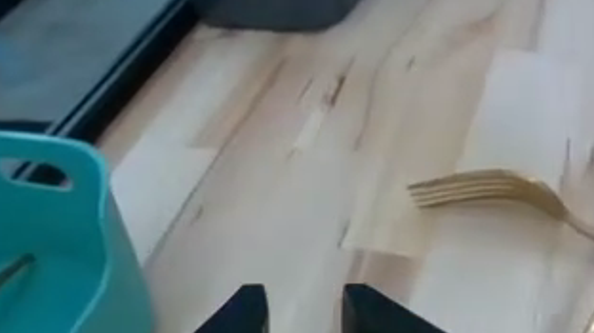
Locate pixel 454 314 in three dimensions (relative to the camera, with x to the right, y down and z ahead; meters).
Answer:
(0.058, 0.056, 0.233)

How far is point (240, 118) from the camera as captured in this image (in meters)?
0.366

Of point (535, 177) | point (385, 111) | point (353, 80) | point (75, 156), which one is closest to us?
point (75, 156)

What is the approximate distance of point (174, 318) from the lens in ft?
0.867

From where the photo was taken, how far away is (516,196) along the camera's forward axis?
261 millimetres

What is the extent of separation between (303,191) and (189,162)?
0.078 metres

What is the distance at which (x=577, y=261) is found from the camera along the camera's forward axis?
23.8cm

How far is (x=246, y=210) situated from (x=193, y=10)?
0.222 meters

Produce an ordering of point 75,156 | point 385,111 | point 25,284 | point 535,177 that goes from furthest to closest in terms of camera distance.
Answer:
point 385,111
point 25,284
point 535,177
point 75,156

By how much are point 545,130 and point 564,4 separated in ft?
0.360

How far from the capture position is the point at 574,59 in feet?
1.077

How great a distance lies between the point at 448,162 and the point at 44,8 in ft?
10.006

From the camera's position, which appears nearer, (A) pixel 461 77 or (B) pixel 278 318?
(B) pixel 278 318

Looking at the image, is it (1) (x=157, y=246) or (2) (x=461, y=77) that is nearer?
(1) (x=157, y=246)

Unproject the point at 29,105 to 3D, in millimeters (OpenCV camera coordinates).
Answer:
(-999, -227, 2240)

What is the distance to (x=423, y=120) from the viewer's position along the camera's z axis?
0.322m

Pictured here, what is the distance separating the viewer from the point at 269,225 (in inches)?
11.54

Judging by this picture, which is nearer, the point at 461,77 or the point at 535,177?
the point at 535,177

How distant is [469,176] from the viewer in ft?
0.860

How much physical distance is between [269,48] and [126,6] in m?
2.450

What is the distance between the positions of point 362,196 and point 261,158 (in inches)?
2.64

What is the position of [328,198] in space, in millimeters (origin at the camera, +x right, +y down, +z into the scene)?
(14, 16, 297)

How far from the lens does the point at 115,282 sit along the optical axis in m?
0.226
